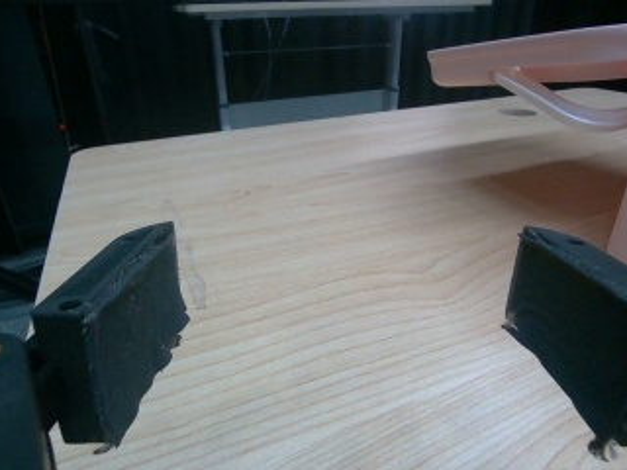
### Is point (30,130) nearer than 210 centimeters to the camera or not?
yep

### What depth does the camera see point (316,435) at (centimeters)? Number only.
14.5

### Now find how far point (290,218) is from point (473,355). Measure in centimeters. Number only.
15.0

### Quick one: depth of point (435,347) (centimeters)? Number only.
18.1

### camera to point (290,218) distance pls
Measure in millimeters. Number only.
288

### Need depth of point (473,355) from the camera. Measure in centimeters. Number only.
17.7

